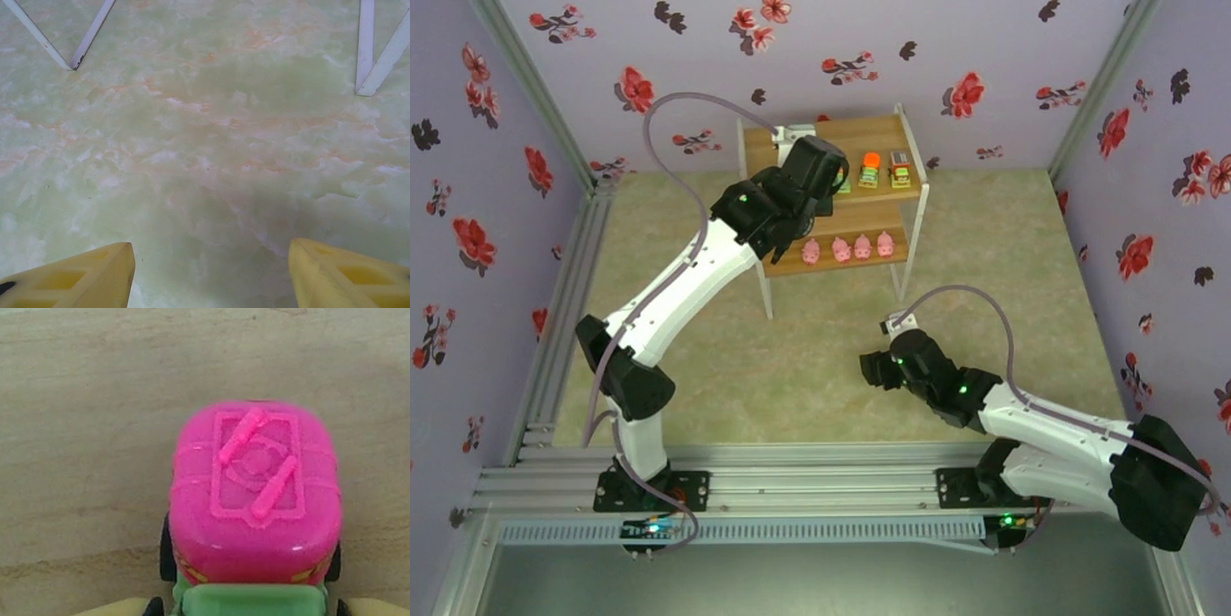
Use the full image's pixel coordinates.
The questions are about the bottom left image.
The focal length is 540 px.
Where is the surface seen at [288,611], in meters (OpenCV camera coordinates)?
(0.011, 0.020, 0.074)

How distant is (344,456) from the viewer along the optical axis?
11.8cm

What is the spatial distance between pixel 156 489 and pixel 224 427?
3.5cm

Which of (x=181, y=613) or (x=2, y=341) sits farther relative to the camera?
(x=2, y=341)

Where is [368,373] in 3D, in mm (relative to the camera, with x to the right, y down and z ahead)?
(40, -22, 129)

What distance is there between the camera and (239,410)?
0.087 metres

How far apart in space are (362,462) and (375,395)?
1.9cm

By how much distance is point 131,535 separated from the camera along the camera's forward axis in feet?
0.362

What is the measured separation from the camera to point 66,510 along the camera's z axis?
0.113m

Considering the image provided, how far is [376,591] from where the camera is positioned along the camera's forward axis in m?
0.103

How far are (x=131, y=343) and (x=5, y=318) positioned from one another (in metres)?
0.034

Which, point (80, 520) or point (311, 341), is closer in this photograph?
point (80, 520)

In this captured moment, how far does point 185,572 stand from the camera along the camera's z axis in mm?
82

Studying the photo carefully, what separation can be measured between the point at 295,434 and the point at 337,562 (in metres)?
0.028

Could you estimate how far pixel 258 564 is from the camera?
7.5 centimetres

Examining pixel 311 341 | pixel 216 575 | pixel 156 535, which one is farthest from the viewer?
pixel 311 341

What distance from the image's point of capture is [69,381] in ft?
0.424
